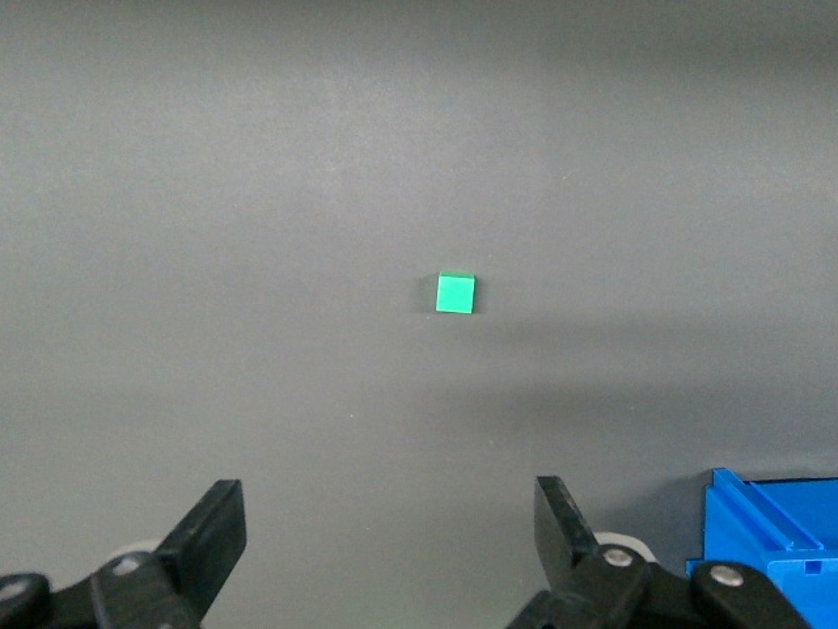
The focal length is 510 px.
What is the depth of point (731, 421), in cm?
54.4
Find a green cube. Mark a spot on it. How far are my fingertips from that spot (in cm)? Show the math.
Where the fingertips would meet: pixel (391, 512), depth ≈ 16.4 cm
Green cube: pixel (455, 291), depth ≈ 50.4 cm
Ahead = object depth − fingertip depth = 50.4 − 16.4 = 34.0 cm
Right of the fingertips ≈ 4.2 cm
Down from the fingertips ≈ -9.1 cm
Distance = √(ahead² + right² + down²) = √(34.0² + 4.2² + (-9.1)²) = 35.4 cm
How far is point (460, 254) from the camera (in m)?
0.526
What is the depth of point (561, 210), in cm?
50.9
